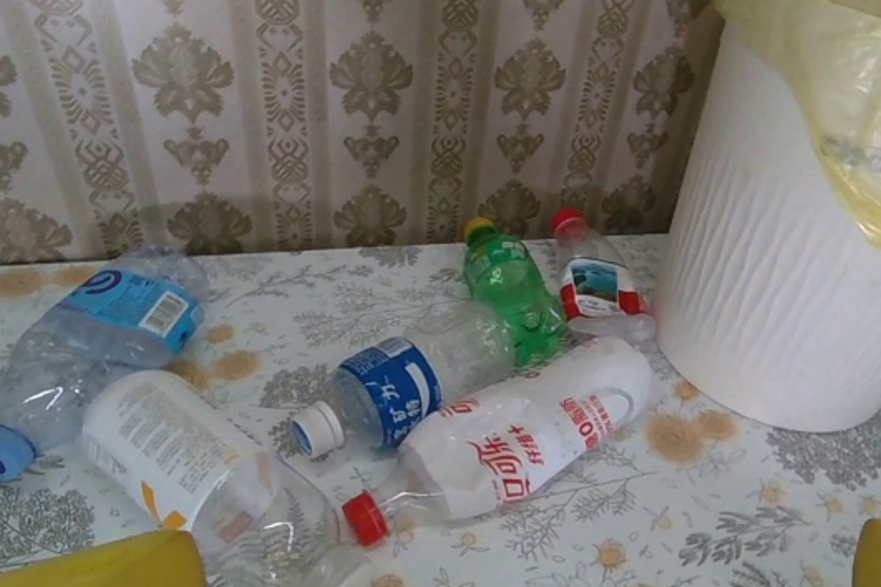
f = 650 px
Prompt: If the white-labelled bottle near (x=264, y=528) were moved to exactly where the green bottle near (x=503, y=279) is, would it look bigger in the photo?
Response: no

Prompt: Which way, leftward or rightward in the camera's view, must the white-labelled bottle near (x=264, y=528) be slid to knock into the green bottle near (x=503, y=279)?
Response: rightward

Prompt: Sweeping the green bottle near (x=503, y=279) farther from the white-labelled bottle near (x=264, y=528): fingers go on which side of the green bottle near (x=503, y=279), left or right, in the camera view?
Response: left

